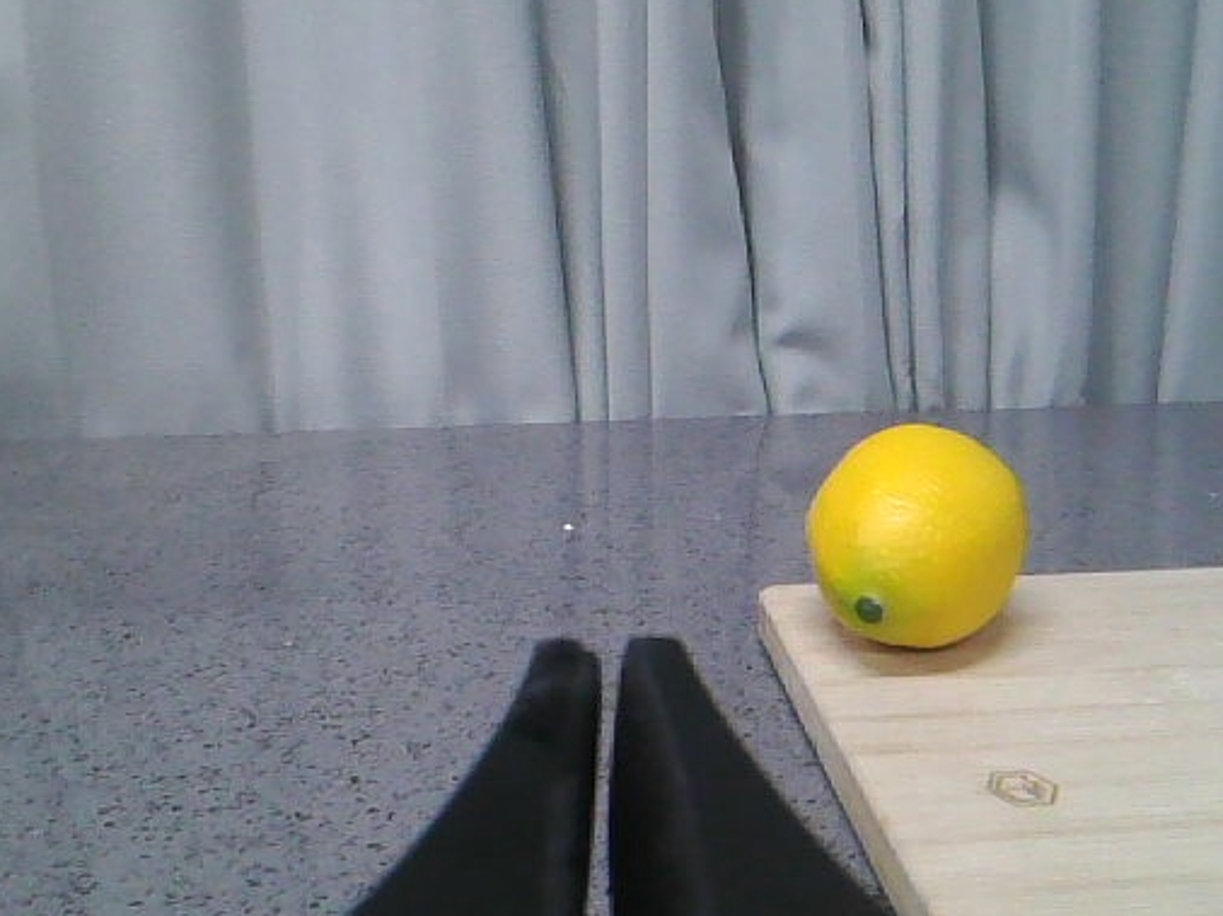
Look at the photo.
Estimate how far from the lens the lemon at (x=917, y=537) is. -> 35.9 centimeters
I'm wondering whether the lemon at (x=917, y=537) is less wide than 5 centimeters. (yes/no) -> no
